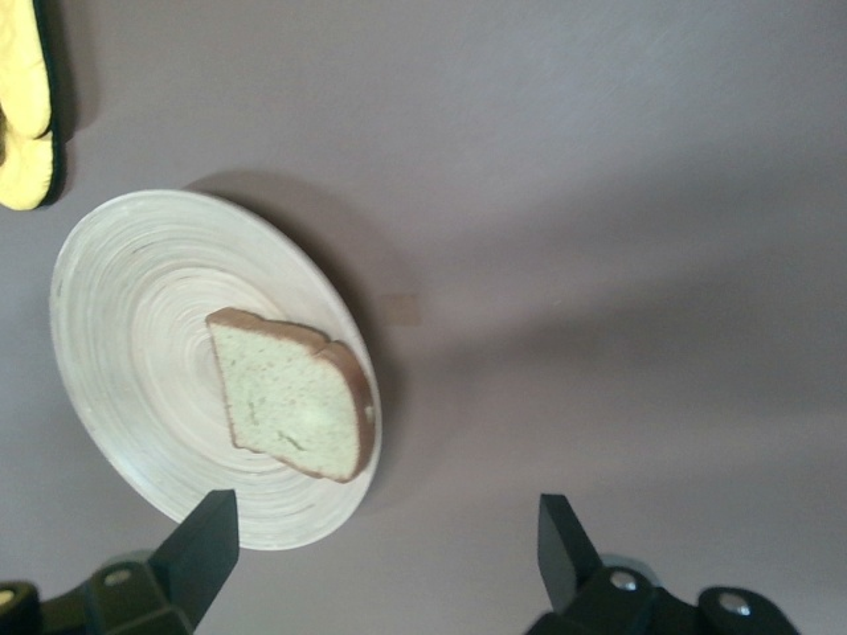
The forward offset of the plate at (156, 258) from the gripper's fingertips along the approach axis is two hundred thirty-three millimetres.
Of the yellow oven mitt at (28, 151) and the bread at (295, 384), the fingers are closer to the bread.
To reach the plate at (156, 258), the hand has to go left.
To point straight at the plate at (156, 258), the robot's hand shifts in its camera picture up.
